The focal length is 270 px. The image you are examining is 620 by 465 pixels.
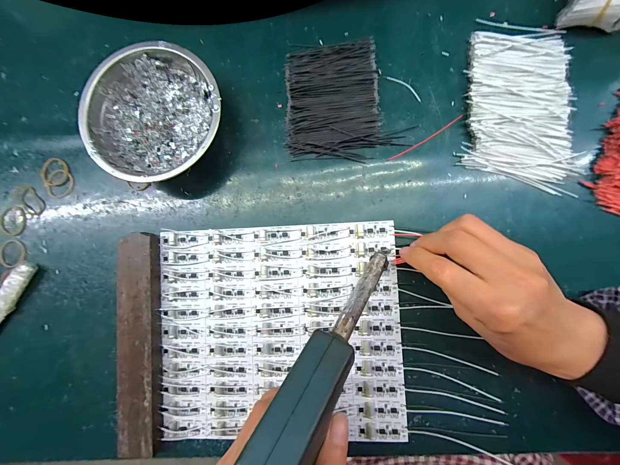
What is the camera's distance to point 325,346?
0.508 ft

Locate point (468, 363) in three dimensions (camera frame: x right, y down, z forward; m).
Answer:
(0.139, 0.115, 0.232)

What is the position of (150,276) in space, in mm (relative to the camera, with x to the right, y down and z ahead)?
(-150, 41, 250)

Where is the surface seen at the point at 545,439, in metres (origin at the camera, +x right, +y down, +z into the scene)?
(0.200, 0.175, 0.225)

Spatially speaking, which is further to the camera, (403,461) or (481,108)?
(403,461)

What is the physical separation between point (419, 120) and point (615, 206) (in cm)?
18.7

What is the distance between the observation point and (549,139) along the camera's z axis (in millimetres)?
239

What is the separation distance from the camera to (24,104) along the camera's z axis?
0.28 meters

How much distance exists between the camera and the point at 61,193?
0.27 meters

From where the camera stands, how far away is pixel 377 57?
0.27 meters

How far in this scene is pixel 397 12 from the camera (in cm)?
26.9

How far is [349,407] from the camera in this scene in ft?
0.79

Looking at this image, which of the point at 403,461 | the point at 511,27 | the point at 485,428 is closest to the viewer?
the point at 485,428

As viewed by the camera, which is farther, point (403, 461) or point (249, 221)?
point (403, 461)

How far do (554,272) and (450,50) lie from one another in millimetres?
232

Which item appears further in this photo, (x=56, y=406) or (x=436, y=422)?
(x=56, y=406)

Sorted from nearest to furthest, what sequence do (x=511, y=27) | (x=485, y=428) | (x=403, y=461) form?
1. (x=485, y=428)
2. (x=511, y=27)
3. (x=403, y=461)

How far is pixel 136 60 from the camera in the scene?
0.806 feet

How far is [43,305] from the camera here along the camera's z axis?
10.44 inches

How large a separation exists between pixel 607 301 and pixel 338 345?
9.24 inches

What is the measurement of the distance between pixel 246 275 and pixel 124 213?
0.460 ft

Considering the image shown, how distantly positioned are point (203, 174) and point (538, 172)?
12.57 inches

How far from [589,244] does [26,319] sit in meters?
0.54
